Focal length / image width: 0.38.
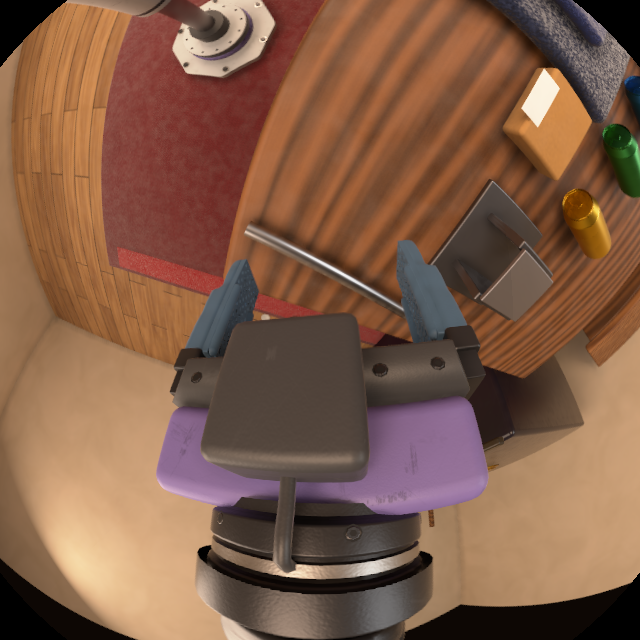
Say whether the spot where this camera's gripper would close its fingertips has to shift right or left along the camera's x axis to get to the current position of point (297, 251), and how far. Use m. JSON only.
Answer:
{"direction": "left", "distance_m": 0.029}

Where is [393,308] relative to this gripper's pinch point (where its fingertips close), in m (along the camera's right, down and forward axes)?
(0.104, 0.018, 0.190)

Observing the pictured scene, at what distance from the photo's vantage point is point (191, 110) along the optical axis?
0.59 meters

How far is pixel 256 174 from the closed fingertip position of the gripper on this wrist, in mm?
163

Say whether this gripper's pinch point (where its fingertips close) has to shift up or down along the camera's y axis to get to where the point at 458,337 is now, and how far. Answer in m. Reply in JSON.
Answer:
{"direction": "down", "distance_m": 0.041}

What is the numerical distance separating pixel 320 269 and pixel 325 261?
12mm

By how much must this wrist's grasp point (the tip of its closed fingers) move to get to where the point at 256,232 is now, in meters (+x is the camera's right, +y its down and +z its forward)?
(-0.075, -0.066, 0.110)

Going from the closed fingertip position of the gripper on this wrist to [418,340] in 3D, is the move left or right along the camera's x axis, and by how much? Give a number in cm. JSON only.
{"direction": "right", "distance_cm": 4.6}

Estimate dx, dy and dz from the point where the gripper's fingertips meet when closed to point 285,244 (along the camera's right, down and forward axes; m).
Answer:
(-0.042, -0.054, 0.123)

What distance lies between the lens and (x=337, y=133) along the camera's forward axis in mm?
198

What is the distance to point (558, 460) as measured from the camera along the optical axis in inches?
42.90

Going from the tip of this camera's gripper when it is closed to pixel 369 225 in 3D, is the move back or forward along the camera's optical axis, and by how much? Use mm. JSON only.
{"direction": "forward", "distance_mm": 120}

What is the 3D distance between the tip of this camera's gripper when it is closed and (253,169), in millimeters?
166

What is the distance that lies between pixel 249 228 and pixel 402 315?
0.24 m

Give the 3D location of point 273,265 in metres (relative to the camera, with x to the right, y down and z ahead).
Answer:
(-0.062, -0.073, 0.319)

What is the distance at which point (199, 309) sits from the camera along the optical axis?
135.2cm

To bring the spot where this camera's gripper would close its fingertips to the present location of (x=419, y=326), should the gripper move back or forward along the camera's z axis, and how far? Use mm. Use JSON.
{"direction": "back", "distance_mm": 44}

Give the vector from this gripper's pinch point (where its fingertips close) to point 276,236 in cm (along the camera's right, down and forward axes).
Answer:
(-5.3, -6.3, 11.9)

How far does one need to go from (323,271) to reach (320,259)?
0.02 metres

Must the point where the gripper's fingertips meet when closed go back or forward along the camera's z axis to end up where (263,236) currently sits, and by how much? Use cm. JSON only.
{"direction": "forward", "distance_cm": 11.3}
